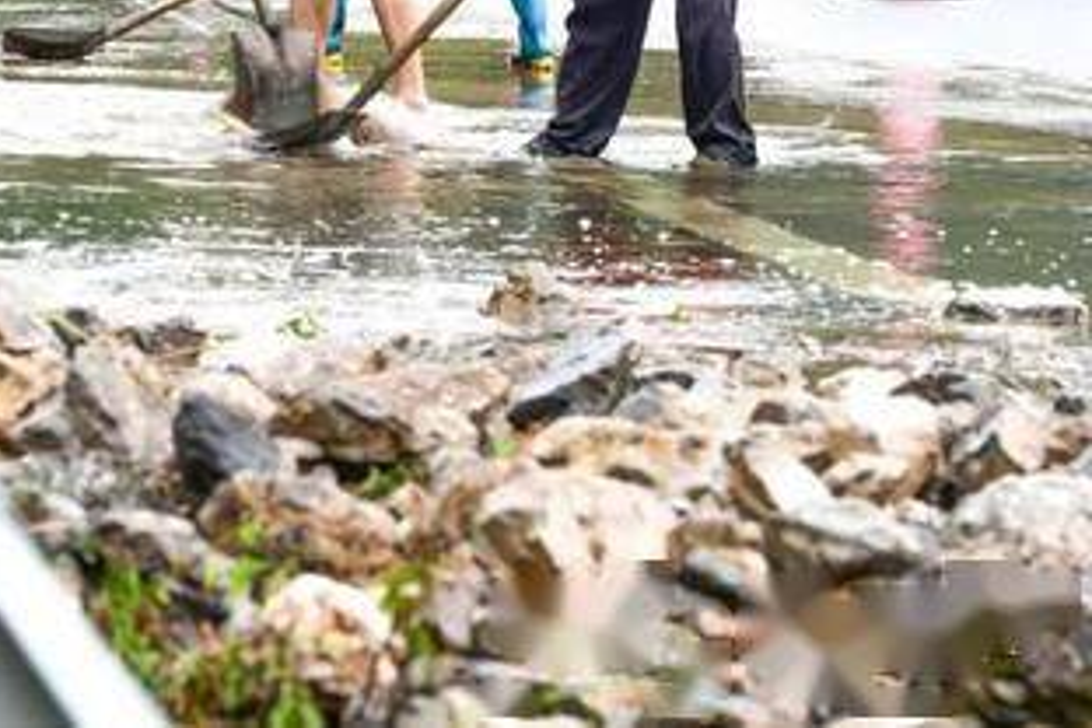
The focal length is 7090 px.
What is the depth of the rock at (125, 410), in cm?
1022.0
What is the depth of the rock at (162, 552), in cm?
887.5
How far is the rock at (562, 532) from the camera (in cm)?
888.6
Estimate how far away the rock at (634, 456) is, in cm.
1003.1
